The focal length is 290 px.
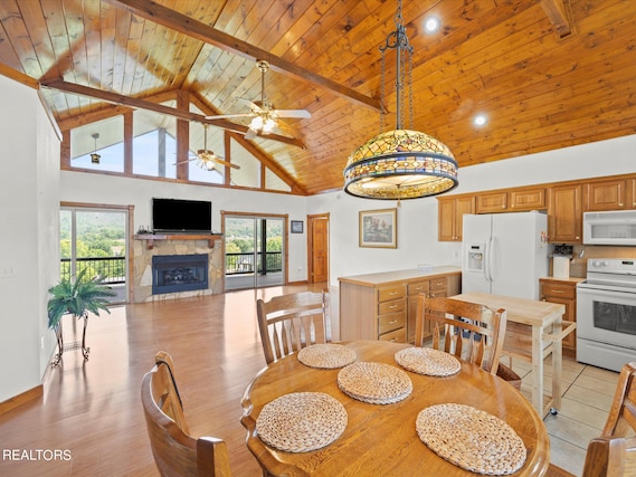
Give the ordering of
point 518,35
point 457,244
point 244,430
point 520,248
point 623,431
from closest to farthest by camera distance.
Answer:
1. point 623,431
2. point 244,430
3. point 518,35
4. point 520,248
5. point 457,244

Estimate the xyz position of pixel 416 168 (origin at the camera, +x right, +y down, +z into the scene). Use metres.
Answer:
(0.39, -0.28, 1.15)

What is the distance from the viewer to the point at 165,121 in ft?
21.6

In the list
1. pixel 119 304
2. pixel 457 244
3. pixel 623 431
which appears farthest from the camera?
pixel 119 304

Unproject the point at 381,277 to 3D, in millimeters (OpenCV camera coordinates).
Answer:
(818, 496, 3696)

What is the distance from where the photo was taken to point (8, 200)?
8.10ft

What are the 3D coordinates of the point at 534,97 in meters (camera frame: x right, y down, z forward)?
(2.60, -1.69, 3.42)

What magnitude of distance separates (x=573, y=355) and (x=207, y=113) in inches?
305

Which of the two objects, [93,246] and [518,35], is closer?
[518,35]

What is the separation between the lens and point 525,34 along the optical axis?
9.37 ft

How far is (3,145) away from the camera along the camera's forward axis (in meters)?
2.44

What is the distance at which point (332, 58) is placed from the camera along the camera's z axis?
3.89m

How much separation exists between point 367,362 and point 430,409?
451mm

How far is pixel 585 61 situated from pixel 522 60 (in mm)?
559

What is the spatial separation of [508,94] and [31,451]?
5.47 meters

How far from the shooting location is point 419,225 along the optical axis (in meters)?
5.75

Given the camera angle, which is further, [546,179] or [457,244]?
[457,244]

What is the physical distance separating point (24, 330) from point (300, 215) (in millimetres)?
6555

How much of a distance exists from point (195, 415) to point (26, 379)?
5.03ft

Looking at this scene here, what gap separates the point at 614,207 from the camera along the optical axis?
3.29 m

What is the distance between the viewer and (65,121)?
18.3 feet

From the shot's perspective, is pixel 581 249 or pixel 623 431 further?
pixel 581 249

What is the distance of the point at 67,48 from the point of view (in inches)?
140
